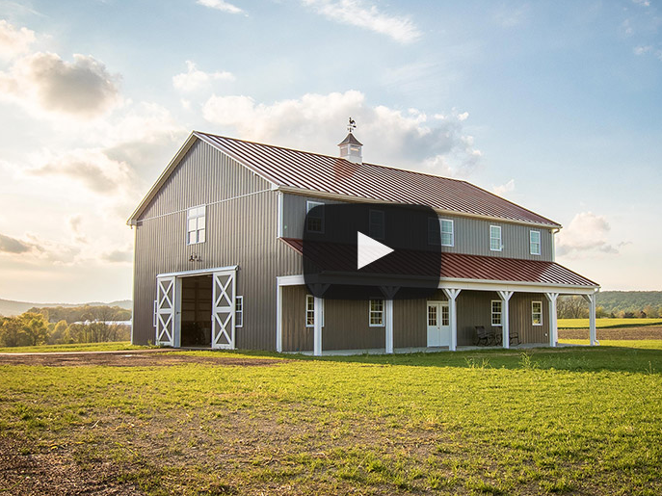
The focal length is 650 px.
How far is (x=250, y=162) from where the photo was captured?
81.5ft

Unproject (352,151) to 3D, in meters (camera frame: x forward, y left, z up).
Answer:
(31.91, -1.05, 4.70)

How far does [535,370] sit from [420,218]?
13490 mm

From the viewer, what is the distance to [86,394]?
11.3 metres

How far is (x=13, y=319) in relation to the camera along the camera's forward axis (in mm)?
66890

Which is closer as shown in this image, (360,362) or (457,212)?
(360,362)

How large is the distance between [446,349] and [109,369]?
13508mm

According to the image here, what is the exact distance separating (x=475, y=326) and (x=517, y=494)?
22608 millimetres

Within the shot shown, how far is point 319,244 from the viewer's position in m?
23.6

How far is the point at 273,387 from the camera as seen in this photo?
1192 cm

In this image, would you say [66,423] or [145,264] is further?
[145,264]

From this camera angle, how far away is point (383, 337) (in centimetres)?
2475

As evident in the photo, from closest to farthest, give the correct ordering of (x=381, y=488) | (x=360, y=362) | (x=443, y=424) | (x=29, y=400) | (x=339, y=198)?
(x=381, y=488) < (x=443, y=424) < (x=29, y=400) < (x=360, y=362) < (x=339, y=198)

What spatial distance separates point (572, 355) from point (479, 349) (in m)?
4.93

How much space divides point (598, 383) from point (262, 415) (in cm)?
669

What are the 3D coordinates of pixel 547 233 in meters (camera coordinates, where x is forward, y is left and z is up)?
(33.18, -11.21, 0.75)

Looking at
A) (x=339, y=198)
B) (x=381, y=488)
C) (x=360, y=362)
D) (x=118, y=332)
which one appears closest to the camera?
(x=381, y=488)

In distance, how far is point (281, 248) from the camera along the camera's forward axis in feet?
74.1

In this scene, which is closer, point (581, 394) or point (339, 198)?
point (581, 394)

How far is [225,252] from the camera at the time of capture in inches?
1015

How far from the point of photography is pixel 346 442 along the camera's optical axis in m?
7.43

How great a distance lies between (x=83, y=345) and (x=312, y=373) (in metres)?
20.6

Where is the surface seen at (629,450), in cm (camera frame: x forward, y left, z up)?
(699, -328, -223)
